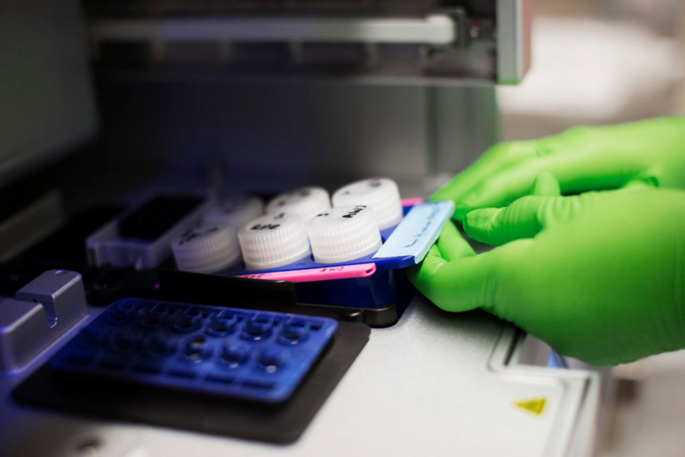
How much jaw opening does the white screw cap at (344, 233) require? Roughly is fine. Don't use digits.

Four centimetres.

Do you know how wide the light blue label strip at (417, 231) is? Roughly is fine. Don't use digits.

Two centimetres.

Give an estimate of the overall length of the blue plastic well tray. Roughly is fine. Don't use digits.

Thirteen centimetres.

